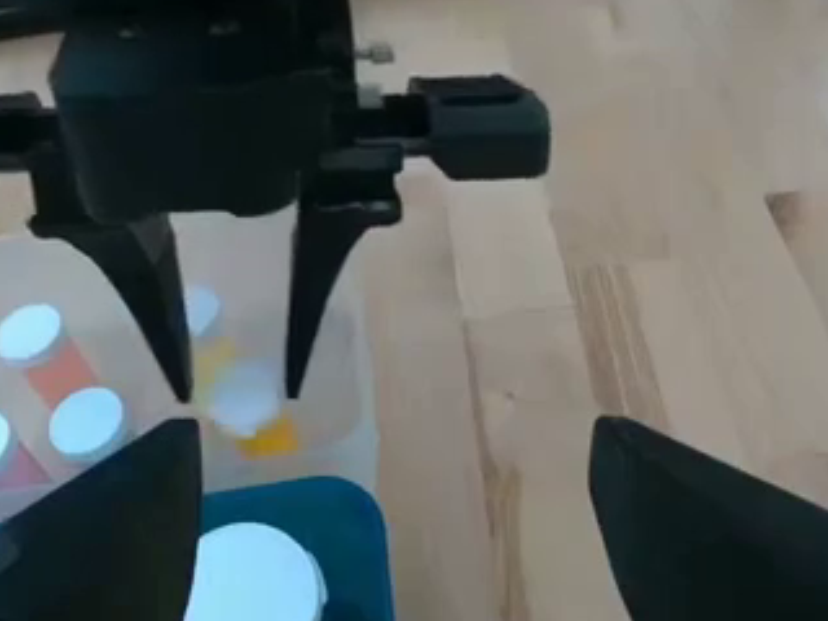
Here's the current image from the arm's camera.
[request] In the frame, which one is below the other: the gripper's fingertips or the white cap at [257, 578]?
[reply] the white cap at [257, 578]
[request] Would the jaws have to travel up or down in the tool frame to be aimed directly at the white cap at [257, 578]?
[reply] down
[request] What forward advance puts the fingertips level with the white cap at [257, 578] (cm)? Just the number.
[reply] 9.5
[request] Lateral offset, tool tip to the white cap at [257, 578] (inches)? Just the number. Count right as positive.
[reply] -1.1
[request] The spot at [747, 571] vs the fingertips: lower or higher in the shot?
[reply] lower
